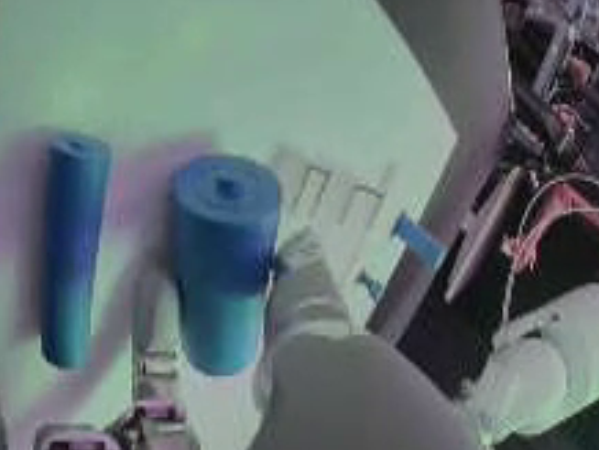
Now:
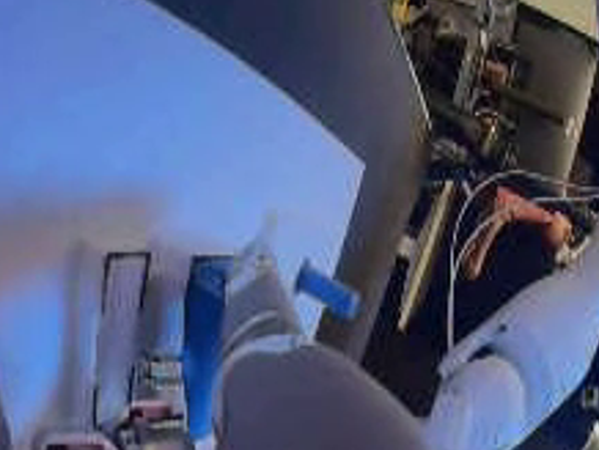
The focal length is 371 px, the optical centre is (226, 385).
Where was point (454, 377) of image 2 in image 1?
[505, 350]
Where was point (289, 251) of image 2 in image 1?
[394, 195]
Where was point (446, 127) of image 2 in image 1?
[523, 113]
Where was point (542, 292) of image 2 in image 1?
[595, 295]
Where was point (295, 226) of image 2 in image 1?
[402, 175]
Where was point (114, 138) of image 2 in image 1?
[318, 70]
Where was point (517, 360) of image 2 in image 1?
[563, 350]
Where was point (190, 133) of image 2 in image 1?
[360, 80]
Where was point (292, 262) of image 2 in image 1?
[393, 205]
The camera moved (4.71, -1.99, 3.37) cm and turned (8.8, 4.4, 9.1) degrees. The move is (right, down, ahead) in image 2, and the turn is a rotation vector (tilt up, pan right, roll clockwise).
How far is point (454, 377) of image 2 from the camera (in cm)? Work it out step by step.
Same point in image 1: (505, 350)
Lens distortion: too large to triangulate
Estimated depth ≈ 34.3 cm
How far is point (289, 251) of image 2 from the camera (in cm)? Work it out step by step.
Same point in image 1: (394, 195)
Lens distortion: too large to triangulate
Estimated depth ≈ 23.7 cm
